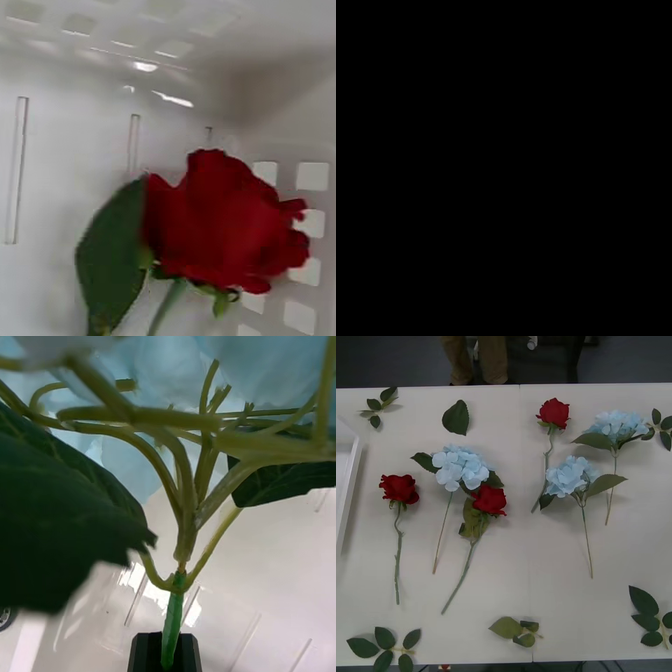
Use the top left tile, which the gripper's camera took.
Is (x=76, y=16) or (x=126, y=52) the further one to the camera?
(x=126, y=52)

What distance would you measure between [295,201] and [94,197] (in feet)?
0.348

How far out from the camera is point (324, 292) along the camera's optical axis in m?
0.221

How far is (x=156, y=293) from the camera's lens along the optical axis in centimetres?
26.8

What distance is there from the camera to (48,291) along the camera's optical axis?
0.784 feet

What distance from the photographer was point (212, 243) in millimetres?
205

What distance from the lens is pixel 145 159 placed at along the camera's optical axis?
10.26 inches

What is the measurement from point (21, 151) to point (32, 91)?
31mm

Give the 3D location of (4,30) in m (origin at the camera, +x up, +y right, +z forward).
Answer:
(0.064, -0.077, 0.224)

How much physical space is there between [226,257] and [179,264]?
2.2 centimetres

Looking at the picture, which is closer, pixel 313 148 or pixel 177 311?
pixel 313 148

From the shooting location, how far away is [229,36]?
0.221 meters

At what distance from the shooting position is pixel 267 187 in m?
0.217

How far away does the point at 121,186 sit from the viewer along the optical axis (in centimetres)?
25.4

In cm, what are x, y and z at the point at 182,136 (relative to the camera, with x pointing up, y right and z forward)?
(1.8, 0.9, 26.9)

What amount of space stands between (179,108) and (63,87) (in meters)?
0.066

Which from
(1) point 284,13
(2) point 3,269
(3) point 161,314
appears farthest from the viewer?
(3) point 161,314

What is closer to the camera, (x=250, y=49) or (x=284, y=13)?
(x=284, y=13)

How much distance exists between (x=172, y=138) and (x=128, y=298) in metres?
0.095

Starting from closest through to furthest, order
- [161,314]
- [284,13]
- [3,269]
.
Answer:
[284,13] < [3,269] < [161,314]

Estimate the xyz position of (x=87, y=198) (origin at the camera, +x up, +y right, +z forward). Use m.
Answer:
(-0.016, -0.043, 0.248)

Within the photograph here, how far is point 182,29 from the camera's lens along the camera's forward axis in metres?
0.217

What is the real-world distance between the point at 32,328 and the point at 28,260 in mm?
35
